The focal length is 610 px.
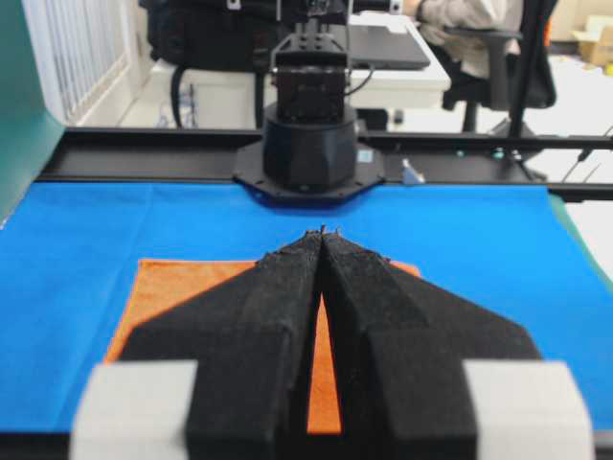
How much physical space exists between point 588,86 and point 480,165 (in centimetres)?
325.6

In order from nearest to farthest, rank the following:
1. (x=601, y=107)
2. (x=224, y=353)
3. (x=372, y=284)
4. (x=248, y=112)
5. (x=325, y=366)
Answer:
(x=224, y=353) < (x=372, y=284) < (x=325, y=366) < (x=248, y=112) < (x=601, y=107)

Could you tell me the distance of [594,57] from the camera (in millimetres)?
4100

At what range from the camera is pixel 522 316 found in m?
0.588

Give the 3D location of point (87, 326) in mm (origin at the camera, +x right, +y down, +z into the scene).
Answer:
(-195, 94, 570)

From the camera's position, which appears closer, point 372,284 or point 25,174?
point 372,284

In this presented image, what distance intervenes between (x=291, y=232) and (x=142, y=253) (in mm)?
172

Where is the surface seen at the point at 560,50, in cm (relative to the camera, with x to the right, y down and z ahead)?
(184.0, -122.0, 420.8)

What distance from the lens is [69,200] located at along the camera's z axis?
0.782 meters

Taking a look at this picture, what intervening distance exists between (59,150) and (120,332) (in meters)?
0.459

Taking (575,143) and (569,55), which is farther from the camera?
(569,55)

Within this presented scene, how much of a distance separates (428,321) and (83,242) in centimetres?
66.5

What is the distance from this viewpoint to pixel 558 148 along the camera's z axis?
925mm

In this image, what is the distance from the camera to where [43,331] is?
0.563 metres

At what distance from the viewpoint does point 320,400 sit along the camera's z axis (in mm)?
486

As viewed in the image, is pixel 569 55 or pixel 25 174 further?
pixel 569 55

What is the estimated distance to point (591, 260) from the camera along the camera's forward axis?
0.673 metres

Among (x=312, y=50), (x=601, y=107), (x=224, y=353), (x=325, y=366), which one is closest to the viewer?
(x=224, y=353)

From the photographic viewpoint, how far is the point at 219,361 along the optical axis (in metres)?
0.074

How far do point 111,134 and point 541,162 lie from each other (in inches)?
26.22

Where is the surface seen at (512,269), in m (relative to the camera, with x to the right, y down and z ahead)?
(0.234, 0.047, 0.656)

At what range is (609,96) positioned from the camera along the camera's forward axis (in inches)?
138.03

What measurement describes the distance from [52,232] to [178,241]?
0.501 feet
